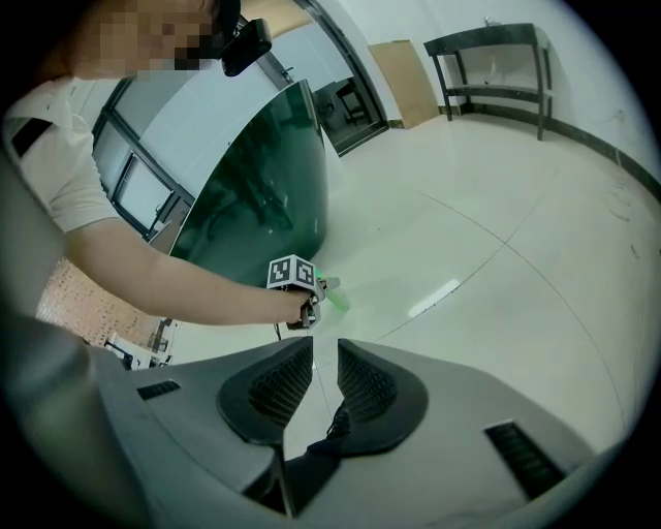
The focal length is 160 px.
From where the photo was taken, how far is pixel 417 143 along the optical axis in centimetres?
99.2

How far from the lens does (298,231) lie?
2.080 feet

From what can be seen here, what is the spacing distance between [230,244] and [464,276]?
84.5cm

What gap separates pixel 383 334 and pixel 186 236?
2.509 feet

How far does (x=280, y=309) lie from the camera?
0.303 metres

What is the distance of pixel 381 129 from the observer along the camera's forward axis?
1.473 meters

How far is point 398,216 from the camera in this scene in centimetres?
69.9

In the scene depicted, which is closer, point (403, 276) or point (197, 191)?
point (403, 276)

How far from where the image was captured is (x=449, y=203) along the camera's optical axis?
1.908 feet

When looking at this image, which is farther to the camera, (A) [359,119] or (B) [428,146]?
(A) [359,119]

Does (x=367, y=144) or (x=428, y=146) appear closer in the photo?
(x=428, y=146)

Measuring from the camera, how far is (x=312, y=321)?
1.226 feet

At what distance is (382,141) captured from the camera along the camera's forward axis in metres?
1.329

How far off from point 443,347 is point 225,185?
31.06 inches

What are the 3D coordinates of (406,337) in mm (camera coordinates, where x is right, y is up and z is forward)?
(244, -232, 422)

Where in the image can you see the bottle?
(337, 297)

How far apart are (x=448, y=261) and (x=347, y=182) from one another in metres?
0.964

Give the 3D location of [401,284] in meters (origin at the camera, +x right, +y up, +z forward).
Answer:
(0.265, -0.080, 0.523)
